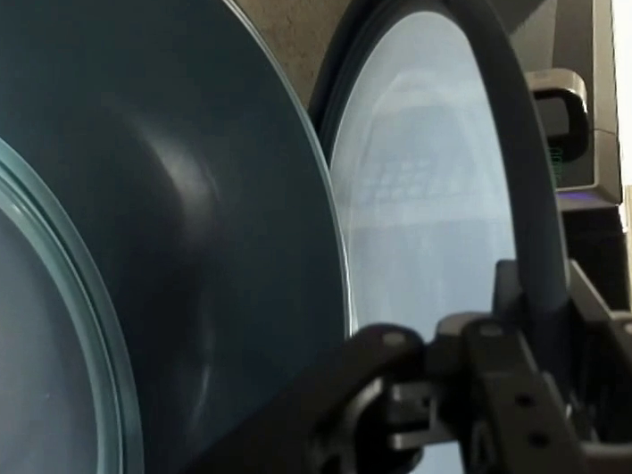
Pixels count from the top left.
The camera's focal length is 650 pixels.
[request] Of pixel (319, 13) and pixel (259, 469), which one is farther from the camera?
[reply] pixel (319, 13)
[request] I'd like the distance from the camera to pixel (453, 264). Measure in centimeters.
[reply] 23.2 centimetres
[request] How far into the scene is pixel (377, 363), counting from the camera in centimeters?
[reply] 11.4 centimetres
